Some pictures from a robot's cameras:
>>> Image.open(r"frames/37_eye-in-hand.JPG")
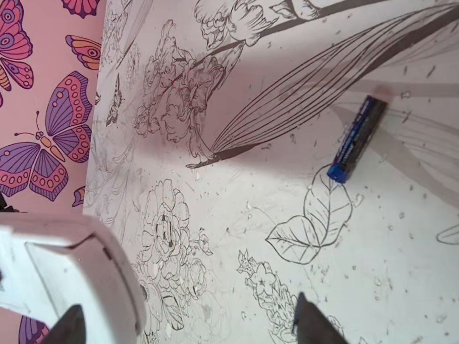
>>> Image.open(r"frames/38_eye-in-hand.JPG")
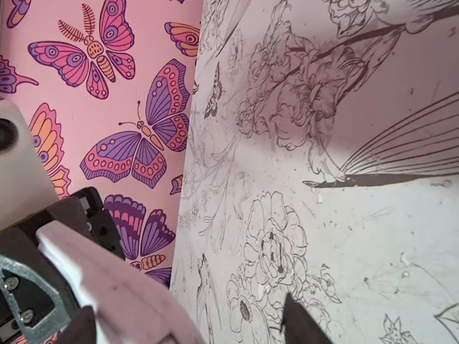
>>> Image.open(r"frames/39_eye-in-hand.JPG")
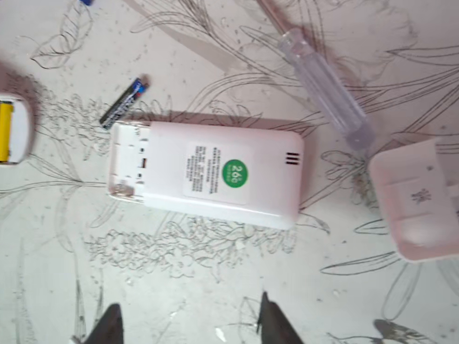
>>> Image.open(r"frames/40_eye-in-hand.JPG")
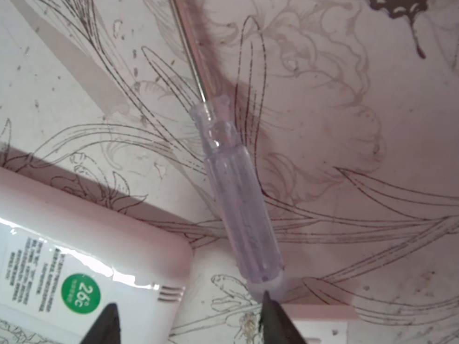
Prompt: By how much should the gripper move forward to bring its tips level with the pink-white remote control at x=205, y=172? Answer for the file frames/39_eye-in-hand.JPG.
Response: 10.2 cm

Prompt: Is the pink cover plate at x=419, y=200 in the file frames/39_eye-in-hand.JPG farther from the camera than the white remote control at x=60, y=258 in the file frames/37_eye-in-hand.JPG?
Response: yes

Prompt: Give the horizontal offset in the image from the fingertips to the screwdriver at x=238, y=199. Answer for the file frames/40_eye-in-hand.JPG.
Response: 2.1 cm right

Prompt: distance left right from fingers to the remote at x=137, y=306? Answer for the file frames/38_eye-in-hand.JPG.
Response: 1.3 cm left

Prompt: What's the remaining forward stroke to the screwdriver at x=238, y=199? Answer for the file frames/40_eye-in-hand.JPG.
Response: 4.1 cm

